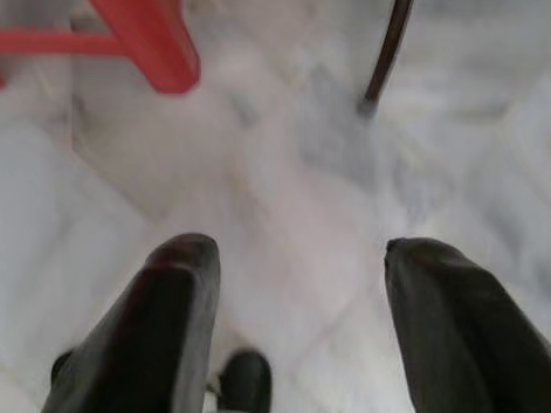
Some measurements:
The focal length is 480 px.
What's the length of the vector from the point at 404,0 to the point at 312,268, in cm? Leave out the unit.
35
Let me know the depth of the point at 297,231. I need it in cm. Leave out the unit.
65
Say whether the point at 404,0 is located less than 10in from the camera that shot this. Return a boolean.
false
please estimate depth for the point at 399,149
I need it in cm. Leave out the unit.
67
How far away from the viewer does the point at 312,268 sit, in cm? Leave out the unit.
65
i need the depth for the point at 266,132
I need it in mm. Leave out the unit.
673
